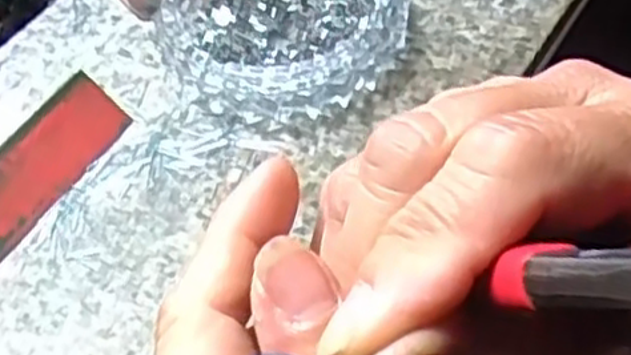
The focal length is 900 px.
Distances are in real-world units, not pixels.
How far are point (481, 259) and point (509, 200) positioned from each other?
10 millimetres

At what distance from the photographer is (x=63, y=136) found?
426 millimetres

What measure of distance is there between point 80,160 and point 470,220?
321mm

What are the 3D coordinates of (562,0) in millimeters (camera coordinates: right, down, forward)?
(129, -92, 468)

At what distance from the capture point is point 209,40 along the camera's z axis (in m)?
0.460

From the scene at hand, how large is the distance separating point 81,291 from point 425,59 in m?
0.202

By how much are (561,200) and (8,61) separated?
406 millimetres

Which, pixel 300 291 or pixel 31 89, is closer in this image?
pixel 300 291

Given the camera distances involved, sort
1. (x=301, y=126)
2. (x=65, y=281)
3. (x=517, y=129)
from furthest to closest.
(x=301, y=126)
(x=65, y=281)
(x=517, y=129)

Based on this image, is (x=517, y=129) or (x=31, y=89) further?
(x=31, y=89)

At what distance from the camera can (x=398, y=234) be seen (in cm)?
14.6

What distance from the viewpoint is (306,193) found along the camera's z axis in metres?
0.409

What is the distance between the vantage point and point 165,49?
1.472 ft

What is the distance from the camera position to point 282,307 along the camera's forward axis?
0.161 meters

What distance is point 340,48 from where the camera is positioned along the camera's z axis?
43.8 cm

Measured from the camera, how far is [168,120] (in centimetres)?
44.6

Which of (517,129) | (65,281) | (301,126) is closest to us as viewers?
(517,129)

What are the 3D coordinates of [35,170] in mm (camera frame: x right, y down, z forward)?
(-131, -3, 417)

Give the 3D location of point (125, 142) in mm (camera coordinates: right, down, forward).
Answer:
(-93, -17, 438)

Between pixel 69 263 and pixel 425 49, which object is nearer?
pixel 69 263

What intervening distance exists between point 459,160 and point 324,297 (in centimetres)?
3.8

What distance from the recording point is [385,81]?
0.448 metres

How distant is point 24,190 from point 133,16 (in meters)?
0.131
